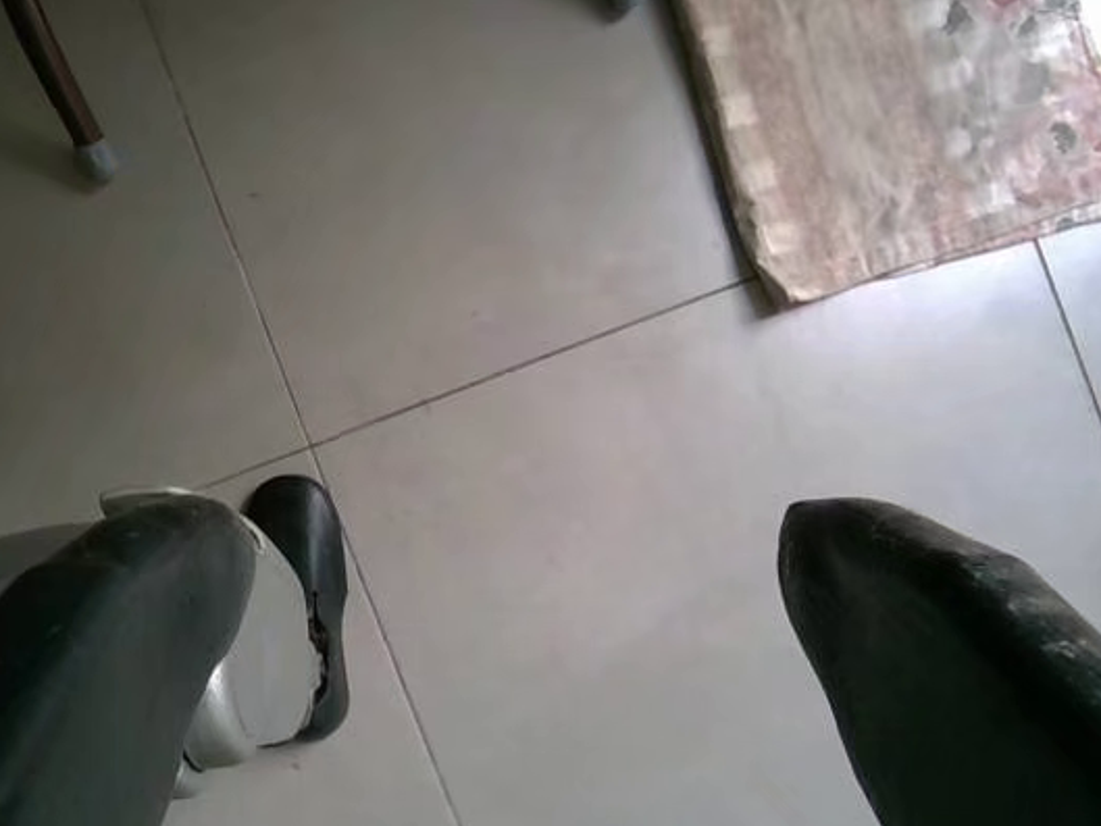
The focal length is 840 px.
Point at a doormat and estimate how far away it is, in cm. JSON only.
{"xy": [910, 121], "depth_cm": 65.5}
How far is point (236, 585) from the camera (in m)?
0.105
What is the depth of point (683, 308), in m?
0.652
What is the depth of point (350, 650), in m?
0.647
